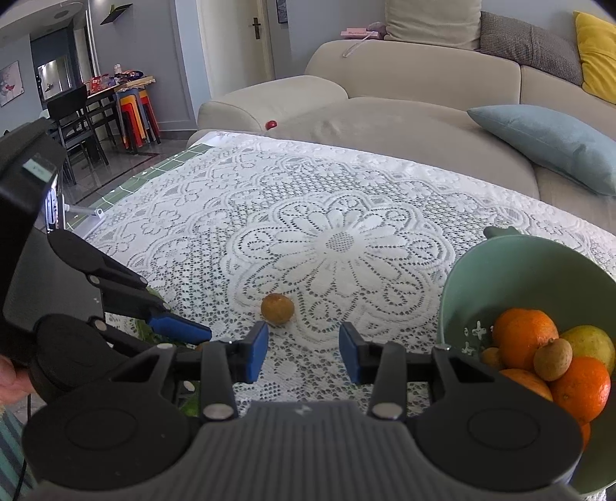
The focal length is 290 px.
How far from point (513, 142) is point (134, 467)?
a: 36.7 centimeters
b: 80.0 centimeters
b
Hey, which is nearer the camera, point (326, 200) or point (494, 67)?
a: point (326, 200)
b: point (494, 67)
a
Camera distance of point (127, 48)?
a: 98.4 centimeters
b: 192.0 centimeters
b
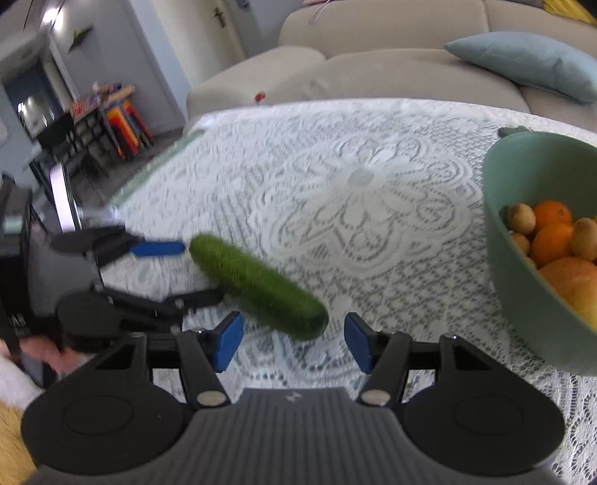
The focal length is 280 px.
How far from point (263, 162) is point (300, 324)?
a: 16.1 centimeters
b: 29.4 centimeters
b
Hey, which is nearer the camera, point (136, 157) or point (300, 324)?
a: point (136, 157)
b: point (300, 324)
b
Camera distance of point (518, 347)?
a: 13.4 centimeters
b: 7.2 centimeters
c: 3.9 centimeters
a
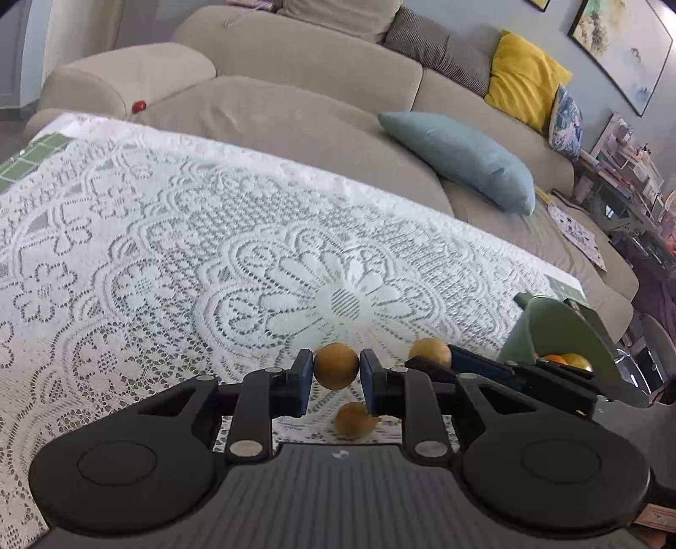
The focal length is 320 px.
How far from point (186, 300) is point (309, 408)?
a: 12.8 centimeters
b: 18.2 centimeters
a
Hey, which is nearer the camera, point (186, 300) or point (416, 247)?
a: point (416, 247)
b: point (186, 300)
b
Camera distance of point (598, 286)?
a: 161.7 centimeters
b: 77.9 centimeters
b
